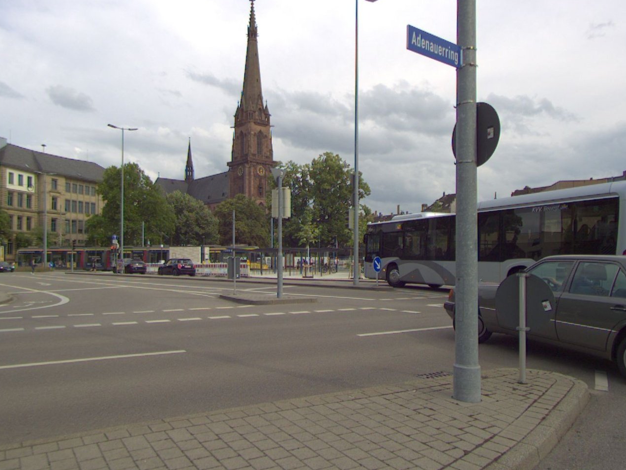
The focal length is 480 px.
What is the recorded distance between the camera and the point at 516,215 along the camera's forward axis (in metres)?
18.0

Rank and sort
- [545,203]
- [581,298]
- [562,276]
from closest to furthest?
[581,298]
[562,276]
[545,203]

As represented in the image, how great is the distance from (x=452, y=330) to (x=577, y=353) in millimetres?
3676

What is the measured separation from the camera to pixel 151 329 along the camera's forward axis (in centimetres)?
834

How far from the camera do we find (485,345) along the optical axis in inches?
309

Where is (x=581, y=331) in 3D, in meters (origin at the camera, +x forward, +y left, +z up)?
(6.37, -3.35, -1.17)

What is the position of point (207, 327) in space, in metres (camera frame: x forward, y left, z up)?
(8.73, 1.94, -1.64)

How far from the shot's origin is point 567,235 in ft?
46.3

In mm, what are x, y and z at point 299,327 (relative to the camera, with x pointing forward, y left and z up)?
(8945, 273, -1639)

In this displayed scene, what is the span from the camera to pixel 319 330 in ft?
28.5

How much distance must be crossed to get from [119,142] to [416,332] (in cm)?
3819

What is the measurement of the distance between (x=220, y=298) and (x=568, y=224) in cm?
1011

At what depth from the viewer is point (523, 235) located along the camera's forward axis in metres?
15.5

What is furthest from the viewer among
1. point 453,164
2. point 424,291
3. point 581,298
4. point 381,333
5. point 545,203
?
point 424,291

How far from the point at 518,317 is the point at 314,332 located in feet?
12.4

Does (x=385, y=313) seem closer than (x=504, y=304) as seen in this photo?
No

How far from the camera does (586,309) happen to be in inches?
247

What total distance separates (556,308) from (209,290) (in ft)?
43.8

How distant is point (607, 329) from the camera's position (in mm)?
5990

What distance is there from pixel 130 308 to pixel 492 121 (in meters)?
9.26

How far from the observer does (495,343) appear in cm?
789

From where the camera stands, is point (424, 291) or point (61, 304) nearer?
point (61, 304)

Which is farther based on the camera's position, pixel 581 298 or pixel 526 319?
pixel 581 298
